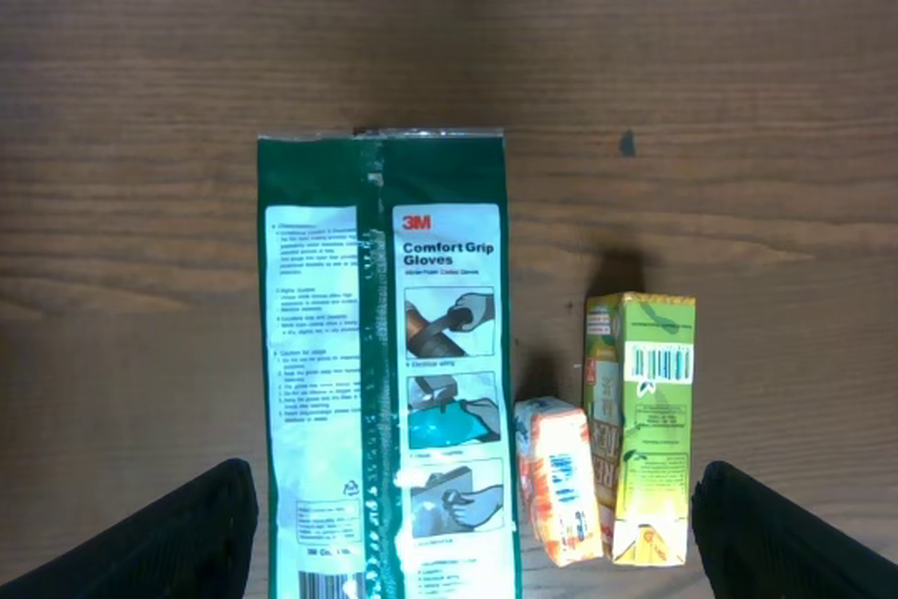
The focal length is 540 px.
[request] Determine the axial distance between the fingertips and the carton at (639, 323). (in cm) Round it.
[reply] Estimated 16 centimetres.
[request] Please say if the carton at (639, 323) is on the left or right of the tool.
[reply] Right for the carton at (639, 323).
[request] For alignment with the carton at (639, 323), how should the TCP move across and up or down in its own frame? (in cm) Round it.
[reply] Move the gripper 8 centimetres right and 5 centimetres down.
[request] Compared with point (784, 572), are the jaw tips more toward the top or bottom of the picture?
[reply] The jaw tips are closer to the top edge than point (784, 572).
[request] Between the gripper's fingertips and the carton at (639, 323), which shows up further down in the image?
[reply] The gripper's fingertips are further down in the image.
